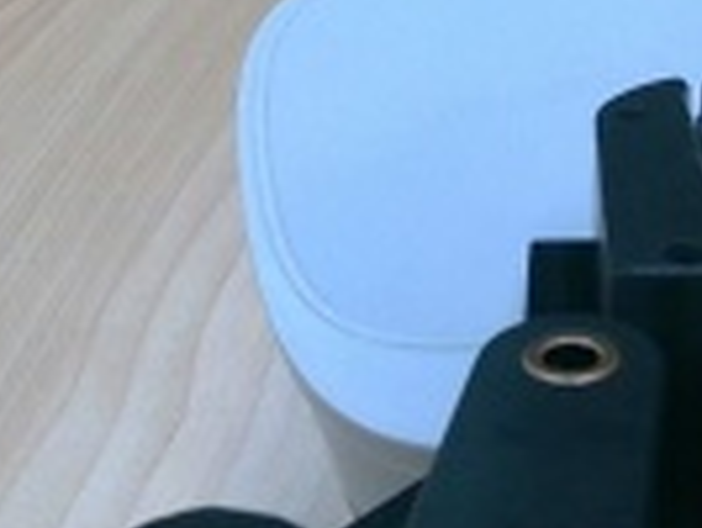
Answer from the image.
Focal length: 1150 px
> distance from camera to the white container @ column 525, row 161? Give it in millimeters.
Its depth is about 126 millimeters.
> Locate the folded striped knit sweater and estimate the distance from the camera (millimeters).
The camera can't see the folded striped knit sweater from here.
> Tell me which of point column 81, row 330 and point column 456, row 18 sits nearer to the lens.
The nearer one is point column 456, row 18.
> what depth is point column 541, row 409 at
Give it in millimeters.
72 millimeters.
